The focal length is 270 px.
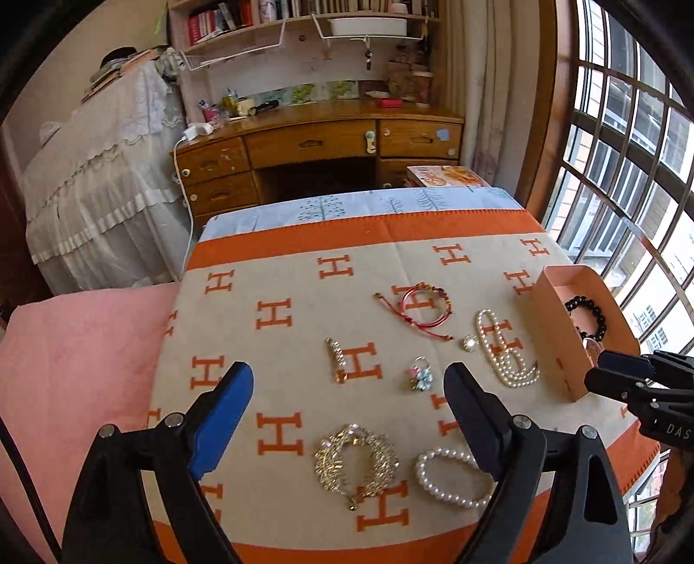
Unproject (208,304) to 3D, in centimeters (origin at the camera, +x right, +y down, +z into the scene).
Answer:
(-19.2, 1.4, 34.0)

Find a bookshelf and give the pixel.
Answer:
(303, 13)

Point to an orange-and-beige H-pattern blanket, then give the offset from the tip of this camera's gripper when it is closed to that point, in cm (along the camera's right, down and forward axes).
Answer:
(303, 313), offset (-5.1, -1.2, 19.1)

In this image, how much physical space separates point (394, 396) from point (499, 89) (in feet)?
3.471

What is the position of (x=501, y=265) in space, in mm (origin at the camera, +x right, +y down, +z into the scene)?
(235, -44, 353)

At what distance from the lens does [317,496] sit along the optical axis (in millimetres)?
186

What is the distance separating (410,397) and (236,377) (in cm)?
19.2

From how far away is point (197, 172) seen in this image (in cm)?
88.8

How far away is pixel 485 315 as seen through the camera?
0.298 meters

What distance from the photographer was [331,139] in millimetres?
863

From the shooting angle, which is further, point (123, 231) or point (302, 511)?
point (123, 231)

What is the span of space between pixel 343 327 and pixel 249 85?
144.6 centimetres

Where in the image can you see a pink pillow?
(73,360)

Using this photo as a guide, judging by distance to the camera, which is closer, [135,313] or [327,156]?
[135,313]

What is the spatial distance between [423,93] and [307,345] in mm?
1155

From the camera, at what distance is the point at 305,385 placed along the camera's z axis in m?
0.260

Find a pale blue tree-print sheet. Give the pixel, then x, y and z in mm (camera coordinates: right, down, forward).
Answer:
[347,208], at (3, -158, 473)

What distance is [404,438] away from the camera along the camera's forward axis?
21.7 cm

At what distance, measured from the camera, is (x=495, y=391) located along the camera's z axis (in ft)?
0.769

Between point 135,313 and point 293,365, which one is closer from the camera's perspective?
point 293,365

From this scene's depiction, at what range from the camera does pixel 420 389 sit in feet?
0.813
